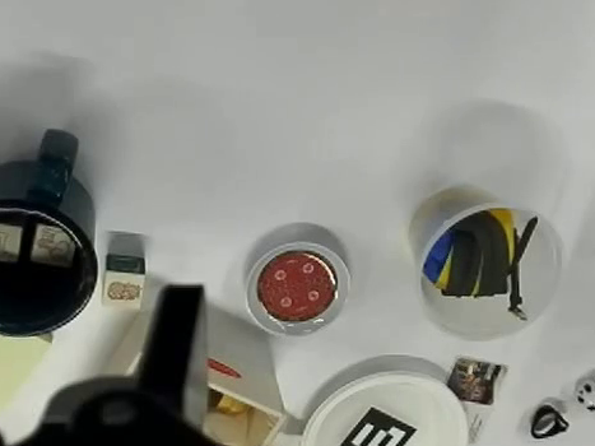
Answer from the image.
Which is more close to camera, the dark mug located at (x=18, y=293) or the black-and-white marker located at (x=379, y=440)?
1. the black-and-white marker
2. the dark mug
2
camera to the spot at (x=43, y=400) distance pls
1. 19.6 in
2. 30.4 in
2
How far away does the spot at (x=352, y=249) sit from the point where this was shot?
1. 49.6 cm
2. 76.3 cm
2
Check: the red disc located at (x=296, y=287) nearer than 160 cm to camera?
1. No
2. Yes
2
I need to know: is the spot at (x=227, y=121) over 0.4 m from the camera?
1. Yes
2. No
1
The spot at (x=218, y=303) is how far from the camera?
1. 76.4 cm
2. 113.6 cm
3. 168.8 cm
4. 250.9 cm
1
